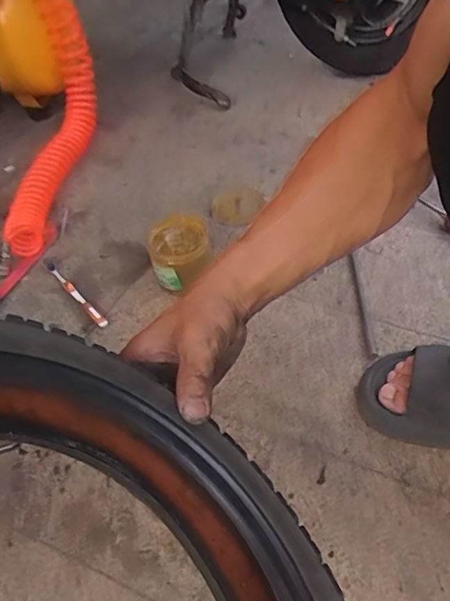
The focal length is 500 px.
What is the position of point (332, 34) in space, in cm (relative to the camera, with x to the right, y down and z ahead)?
(22.0, -53.1, 104.1)

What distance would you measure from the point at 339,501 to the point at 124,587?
0.220m

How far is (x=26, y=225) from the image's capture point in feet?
2.555

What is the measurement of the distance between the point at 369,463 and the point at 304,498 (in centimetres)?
7.9

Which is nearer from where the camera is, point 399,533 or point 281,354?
point 399,533

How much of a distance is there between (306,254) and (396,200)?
3.25 inches

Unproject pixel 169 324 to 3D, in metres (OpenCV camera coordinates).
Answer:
(-0.038, 0.018, 0.359)

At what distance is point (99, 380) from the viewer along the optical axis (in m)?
0.299

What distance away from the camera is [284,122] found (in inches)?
40.95

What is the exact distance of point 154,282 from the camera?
0.731m

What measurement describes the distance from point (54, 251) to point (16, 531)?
1.355 feet

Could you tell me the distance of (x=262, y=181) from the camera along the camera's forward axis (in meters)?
0.890

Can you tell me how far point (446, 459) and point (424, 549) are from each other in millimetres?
100

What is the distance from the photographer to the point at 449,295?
2.136 ft

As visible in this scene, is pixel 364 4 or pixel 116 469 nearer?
pixel 116 469

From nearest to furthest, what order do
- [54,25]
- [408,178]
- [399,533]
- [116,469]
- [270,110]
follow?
[116,469], [408,178], [399,533], [54,25], [270,110]

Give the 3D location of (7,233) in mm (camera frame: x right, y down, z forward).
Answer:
(-308, -93, 756)

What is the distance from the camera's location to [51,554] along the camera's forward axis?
487 mm

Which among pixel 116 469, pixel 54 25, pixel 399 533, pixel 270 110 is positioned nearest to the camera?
pixel 116 469

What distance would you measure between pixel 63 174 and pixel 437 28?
73.4 cm

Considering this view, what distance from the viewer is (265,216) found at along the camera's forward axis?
0.392 meters

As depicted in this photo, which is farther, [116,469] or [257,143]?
[257,143]

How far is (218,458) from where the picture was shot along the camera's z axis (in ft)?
1.040
